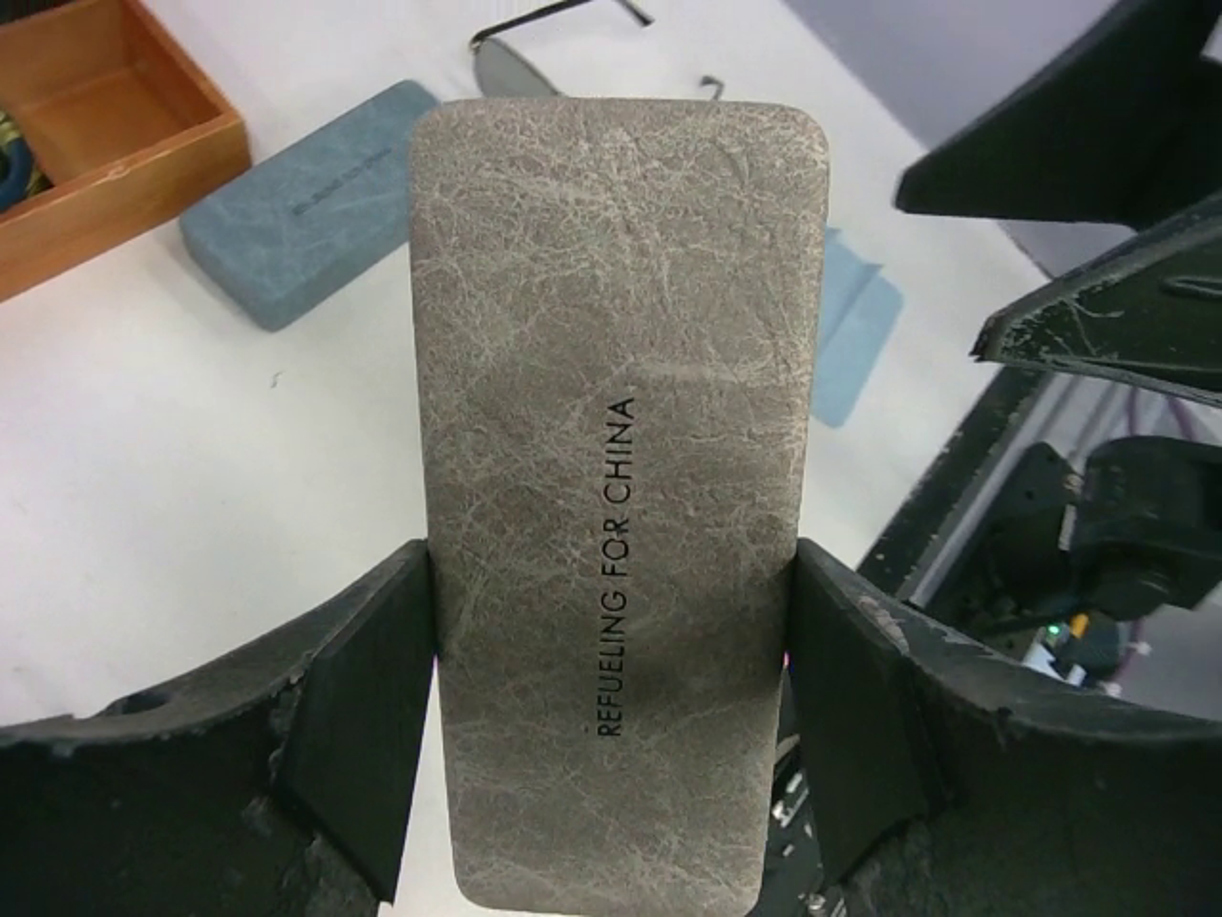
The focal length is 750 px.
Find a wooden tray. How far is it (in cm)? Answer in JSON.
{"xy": [128, 128], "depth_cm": 39.4}
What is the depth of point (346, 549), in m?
0.37
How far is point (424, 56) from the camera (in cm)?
47.4
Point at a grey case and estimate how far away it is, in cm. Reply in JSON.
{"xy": [617, 256], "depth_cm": 11.3}
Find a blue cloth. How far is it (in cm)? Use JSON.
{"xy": [860, 310], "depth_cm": 52.8}
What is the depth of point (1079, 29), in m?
0.54
